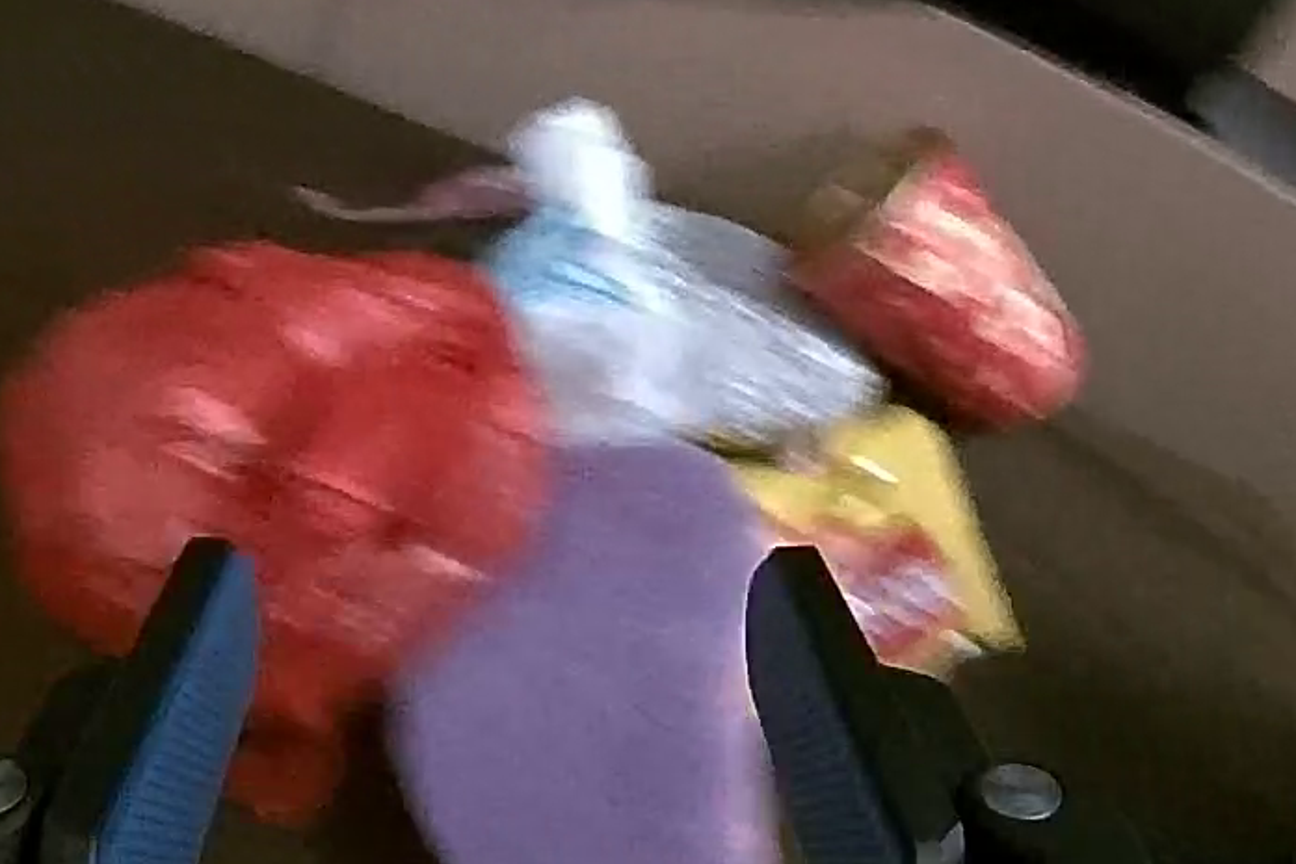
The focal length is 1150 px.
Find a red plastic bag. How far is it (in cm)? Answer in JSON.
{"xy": [331, 415], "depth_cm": 18.4}
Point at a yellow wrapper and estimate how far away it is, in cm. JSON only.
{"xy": [880, 498], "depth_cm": 27.1}
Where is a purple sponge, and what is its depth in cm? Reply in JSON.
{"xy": [581, 742], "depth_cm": 17.7}
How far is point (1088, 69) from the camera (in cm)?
33.4
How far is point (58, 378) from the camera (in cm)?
19.0
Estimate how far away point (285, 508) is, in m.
0.17
